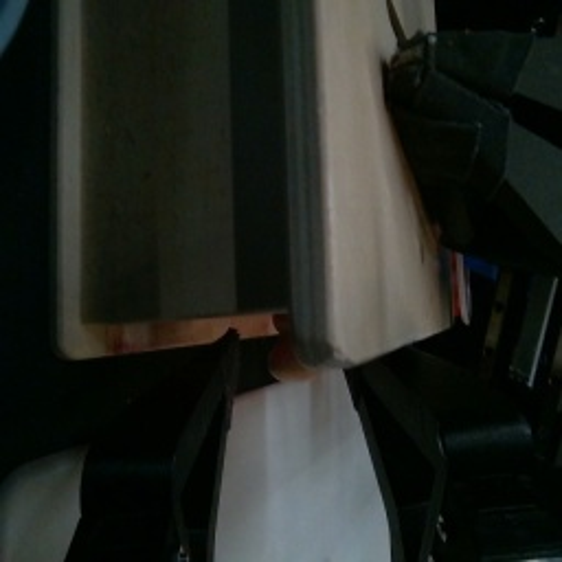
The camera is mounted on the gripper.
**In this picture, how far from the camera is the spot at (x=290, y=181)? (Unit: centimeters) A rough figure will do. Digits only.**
6

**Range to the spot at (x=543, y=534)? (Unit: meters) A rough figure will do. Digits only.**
0.06

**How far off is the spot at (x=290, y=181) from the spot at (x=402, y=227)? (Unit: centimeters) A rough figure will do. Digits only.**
5

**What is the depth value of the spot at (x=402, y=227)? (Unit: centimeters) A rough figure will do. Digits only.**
10

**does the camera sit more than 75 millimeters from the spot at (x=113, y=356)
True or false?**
true

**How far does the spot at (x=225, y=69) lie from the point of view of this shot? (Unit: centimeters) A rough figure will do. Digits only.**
8

